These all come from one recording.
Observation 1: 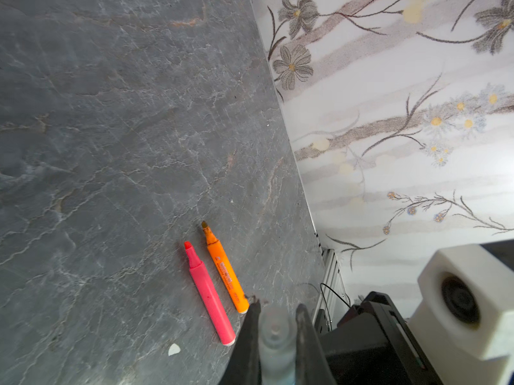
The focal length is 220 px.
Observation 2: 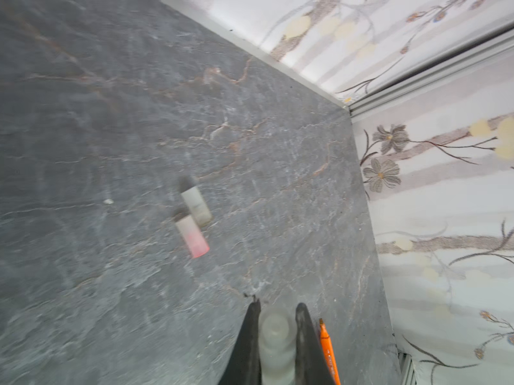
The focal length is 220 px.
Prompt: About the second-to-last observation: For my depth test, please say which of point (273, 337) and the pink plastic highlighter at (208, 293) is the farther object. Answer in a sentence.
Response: The pink plastic highlighter at (208, 293) is further.

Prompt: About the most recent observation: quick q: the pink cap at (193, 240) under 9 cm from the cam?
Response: no

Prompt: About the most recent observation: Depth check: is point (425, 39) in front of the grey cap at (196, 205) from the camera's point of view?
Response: no

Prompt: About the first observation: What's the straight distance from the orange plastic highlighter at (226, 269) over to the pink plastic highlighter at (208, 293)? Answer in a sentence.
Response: My estimate is 3.3 cm.

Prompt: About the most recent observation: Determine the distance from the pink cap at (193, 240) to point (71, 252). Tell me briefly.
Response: Around 8.0 cm, point to point.

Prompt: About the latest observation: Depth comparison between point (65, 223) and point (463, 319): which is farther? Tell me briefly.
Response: Farther: point (463, 319)

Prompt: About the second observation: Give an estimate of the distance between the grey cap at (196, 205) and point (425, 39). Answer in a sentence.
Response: It's about 58.1 cm.

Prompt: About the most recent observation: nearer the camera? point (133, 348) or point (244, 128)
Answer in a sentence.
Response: It looks like point (133, 348) is nearer.

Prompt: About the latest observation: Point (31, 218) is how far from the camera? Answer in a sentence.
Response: Point (31, 218) sits about 14.5 cm away.

